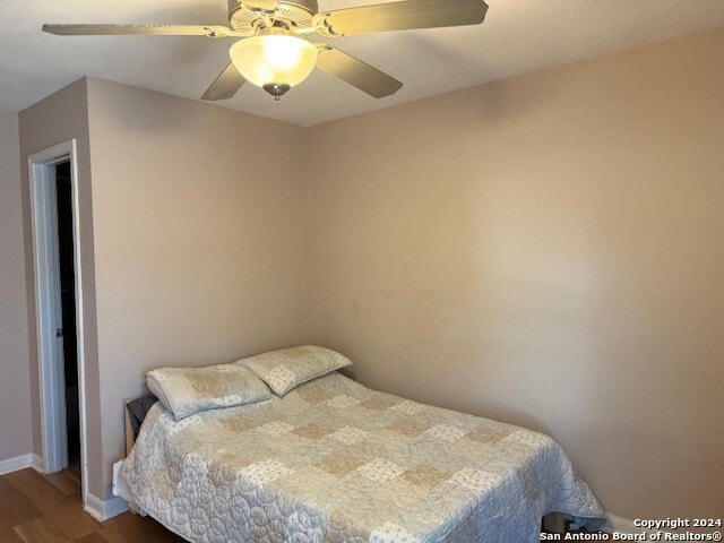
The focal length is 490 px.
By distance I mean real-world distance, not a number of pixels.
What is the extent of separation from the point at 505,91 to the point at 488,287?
1.08m

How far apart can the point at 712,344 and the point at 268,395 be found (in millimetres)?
2199

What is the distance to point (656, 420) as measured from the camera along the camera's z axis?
2.26m

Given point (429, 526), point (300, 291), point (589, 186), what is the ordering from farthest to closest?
point (300, 291) → point (589, 186) → point (429, 526)

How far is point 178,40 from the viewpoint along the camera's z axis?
210 cm

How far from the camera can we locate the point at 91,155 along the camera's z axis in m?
2.54

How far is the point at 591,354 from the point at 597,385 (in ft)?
0.50

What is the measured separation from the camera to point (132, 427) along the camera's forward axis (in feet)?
8.61

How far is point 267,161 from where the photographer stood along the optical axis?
11.1 ft

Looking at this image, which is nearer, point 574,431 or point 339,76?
point 339,76

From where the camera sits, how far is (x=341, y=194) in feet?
11.3

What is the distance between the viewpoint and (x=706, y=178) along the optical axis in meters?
2.10

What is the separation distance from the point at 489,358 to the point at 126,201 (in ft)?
7.19

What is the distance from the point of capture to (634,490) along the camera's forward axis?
2340mm

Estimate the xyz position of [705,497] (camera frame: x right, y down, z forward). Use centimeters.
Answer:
(153, 100, 217)

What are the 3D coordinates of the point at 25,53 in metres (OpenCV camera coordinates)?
(-1.53, -0.99, 2.21)

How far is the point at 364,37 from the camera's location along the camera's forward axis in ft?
6.84

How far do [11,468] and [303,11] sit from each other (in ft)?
11.1

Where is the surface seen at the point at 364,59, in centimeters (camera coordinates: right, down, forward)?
(1, -101, 233)

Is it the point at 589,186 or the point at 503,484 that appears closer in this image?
the point at 503,484

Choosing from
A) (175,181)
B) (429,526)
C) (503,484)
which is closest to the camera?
(429,526)

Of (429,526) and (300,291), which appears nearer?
(429,526)

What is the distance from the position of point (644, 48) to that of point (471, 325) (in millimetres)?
1603
